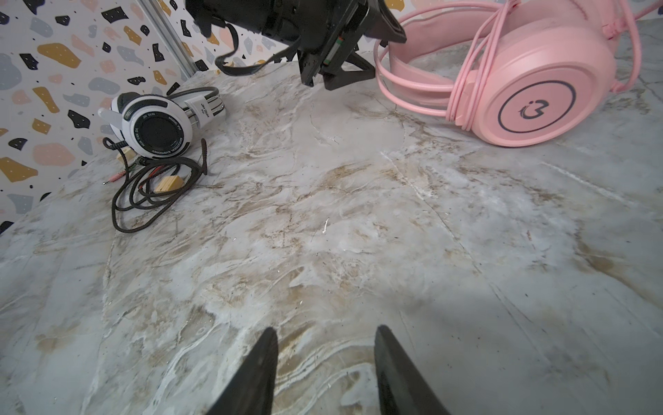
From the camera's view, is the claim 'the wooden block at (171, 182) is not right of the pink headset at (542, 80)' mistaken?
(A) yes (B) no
B

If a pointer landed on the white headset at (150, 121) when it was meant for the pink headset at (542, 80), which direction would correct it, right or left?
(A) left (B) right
B

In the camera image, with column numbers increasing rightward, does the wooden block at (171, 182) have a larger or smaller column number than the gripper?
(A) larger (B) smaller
B

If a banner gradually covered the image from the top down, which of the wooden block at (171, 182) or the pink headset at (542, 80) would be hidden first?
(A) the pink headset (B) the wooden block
A

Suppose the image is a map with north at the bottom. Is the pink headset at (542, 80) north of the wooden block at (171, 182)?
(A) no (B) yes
A

